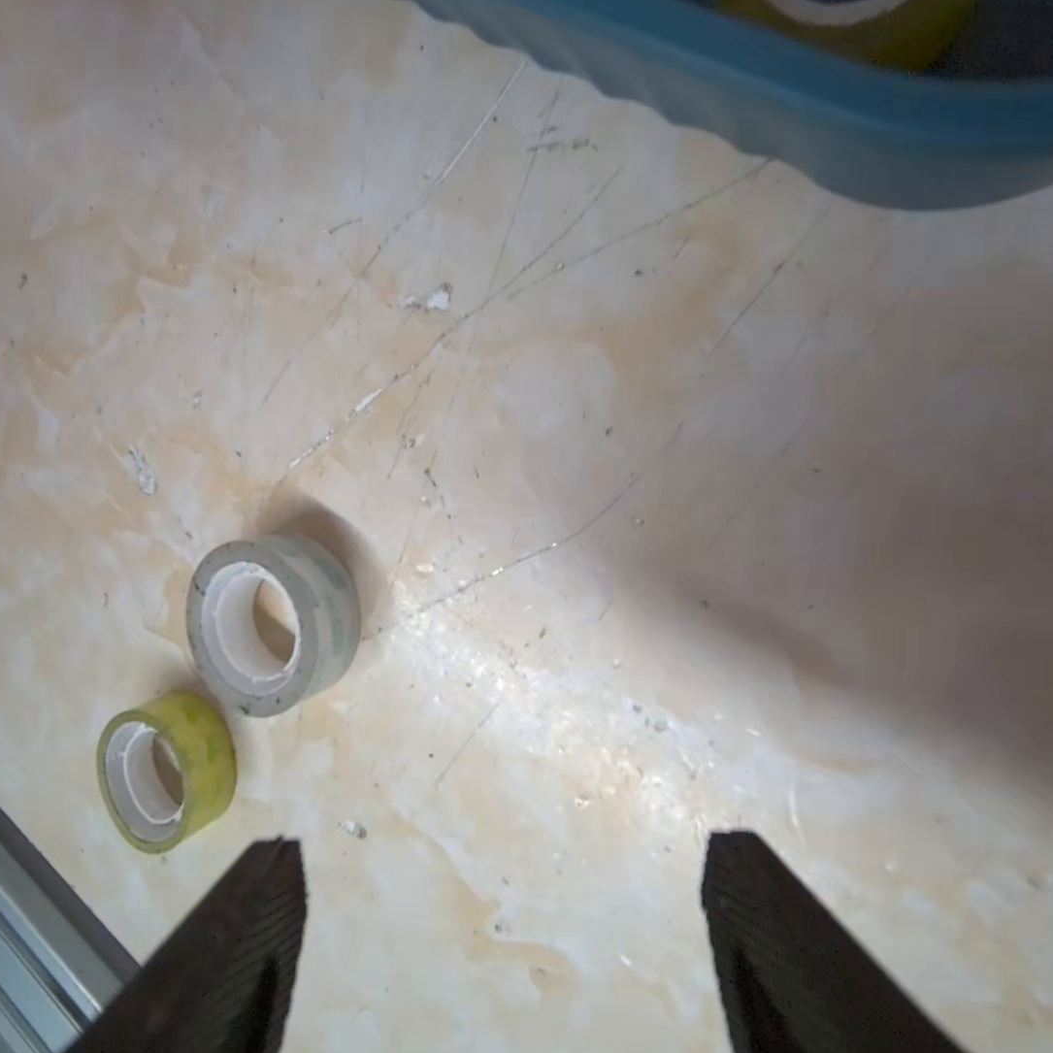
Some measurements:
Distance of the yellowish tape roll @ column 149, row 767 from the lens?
Around 21.8 centimetres

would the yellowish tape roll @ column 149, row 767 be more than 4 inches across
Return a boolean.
False

